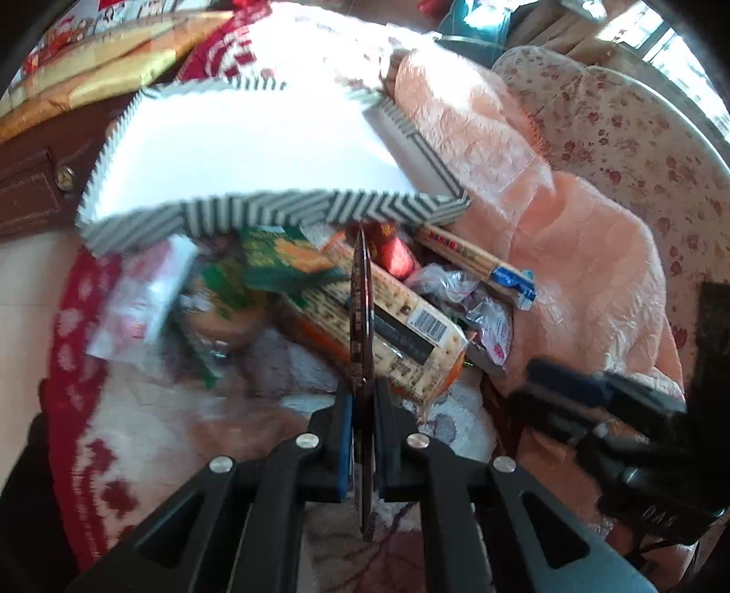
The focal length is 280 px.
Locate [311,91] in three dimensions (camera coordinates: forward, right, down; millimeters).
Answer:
(265, -62, -279)

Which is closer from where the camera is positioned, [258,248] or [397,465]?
[397,465]

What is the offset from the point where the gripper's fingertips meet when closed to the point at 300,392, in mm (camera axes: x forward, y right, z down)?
(25, -35, 11)

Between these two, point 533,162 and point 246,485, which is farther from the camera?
point 533,162

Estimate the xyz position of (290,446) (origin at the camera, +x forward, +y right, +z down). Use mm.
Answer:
(77, -22, 41)

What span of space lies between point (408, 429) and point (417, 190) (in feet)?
0.837

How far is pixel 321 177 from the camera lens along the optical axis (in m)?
0.230

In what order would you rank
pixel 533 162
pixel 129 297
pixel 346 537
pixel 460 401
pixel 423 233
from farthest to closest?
pixel 533 162 → pixel 423 233 → pixel 460 401 → pixel 346 537 → pixel 129 297

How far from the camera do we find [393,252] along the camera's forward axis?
7.76 inches

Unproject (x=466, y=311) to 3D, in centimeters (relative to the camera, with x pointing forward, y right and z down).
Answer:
(19.2, 7.5, -0.2)

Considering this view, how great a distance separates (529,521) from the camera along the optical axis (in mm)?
42

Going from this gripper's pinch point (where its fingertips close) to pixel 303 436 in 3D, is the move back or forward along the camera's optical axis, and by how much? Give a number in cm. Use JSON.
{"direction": "back", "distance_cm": 4.8}

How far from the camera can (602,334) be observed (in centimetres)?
18.4

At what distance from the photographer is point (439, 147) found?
302 millimetres

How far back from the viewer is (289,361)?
15.6 centimetres

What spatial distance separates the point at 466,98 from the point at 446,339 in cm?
37.7

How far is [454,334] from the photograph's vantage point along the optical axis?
0.542 ft

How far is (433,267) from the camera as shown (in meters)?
0.178

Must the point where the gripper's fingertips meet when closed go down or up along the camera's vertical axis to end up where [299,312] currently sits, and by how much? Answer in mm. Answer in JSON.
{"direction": "up", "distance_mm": 35}

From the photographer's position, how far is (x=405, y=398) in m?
0.158

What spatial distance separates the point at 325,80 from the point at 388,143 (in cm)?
13.1

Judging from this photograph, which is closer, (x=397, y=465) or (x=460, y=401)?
(x=397, y=465)

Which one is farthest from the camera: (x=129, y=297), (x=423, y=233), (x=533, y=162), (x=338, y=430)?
(x=533, y=162)

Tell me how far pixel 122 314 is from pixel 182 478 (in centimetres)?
9.4

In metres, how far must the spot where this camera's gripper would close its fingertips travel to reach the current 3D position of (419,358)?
0.045

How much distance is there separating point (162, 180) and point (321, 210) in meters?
0.139

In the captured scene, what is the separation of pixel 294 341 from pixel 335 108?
1.030ft
